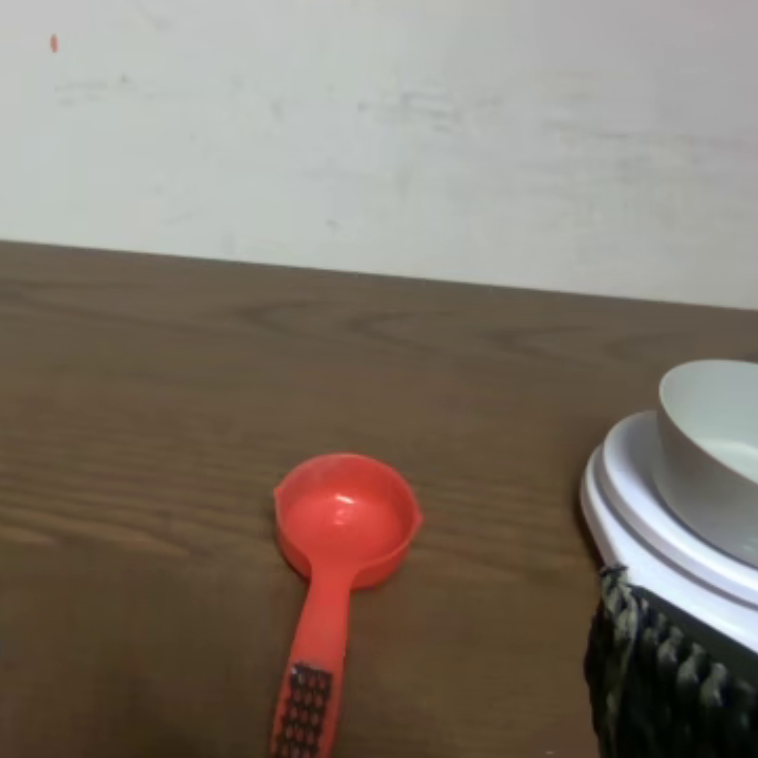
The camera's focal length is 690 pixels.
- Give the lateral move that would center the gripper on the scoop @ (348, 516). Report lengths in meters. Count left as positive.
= -0.025
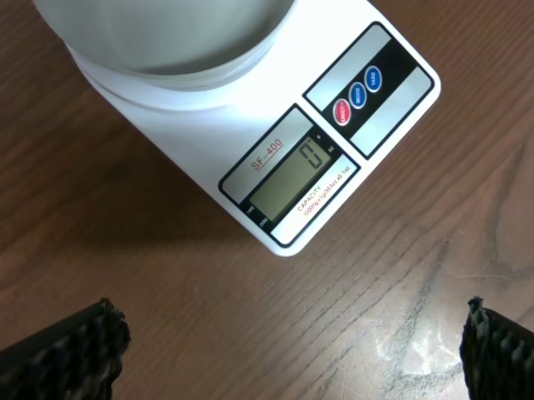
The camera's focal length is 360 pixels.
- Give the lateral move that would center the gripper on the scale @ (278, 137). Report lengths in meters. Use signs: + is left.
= 0.011
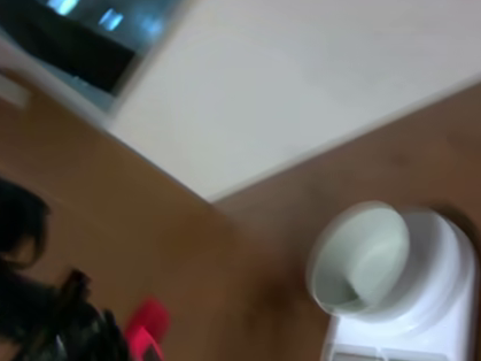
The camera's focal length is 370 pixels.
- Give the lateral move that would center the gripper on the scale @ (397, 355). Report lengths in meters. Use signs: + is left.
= -0.093
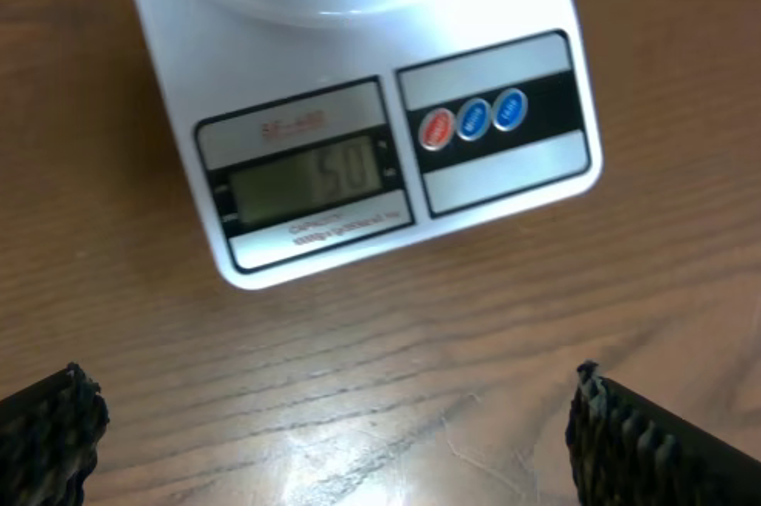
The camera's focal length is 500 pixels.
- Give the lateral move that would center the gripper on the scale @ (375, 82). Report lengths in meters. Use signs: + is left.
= -0.013
